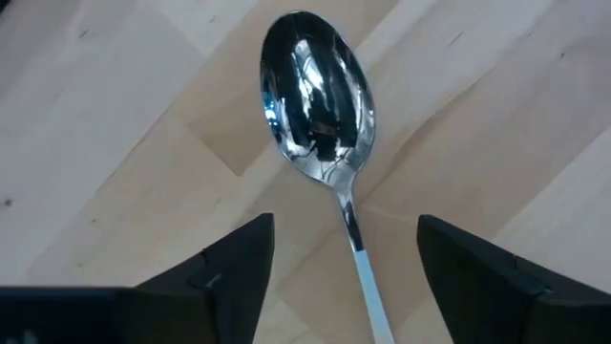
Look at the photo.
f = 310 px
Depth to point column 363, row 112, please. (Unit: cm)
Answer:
12.1 cm
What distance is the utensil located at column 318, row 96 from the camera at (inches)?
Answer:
4.7 in
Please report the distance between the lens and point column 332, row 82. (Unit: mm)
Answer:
119 mm
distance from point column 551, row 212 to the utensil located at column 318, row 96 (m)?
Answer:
0.102 m
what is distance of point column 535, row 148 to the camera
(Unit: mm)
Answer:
121 mm
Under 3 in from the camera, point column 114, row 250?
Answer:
Nope
